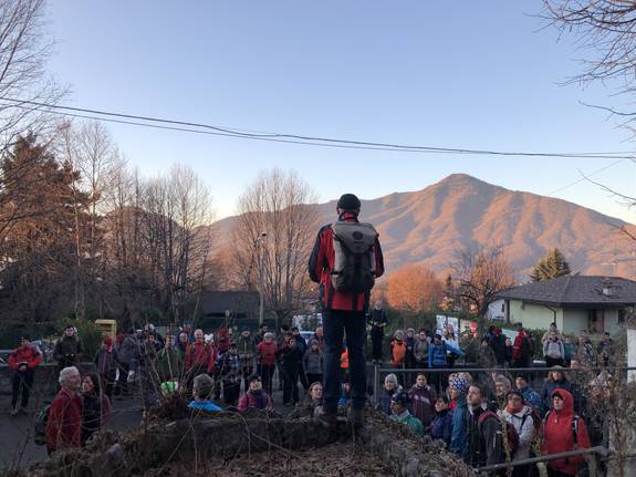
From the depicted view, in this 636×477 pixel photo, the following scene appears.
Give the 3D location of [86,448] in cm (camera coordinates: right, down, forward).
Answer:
(-131, 119, 311)

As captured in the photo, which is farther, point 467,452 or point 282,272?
point 282,272

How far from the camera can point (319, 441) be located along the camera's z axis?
3.93m

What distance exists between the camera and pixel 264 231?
166 ft

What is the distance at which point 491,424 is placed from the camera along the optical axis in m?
5.68

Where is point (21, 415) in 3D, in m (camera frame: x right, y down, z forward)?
(-6.01, 3.59, 11.16)

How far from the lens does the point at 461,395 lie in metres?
6.87

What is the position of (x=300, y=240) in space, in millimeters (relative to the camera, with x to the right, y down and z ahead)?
(-1664, 214, 51755)

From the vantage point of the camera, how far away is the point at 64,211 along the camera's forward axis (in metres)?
26.1

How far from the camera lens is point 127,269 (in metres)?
32.2

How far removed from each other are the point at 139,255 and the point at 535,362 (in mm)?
27757

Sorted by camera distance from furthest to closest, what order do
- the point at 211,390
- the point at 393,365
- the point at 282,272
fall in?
1. the point at 282,272
2. the point at 393,365
3. the point at 211,390

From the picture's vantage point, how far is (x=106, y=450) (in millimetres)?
2992

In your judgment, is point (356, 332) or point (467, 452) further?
point (467, 452)

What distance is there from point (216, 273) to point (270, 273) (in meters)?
9.32

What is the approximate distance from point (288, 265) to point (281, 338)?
1423 inches

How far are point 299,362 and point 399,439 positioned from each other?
941 cm

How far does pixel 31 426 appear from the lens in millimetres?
3120

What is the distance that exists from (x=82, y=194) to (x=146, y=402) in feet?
116

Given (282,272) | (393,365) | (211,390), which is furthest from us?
(282,272)

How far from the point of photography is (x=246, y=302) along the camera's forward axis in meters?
45.3

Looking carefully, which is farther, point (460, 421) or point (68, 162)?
point (68, 162)

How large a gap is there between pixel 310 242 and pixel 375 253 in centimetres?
4838
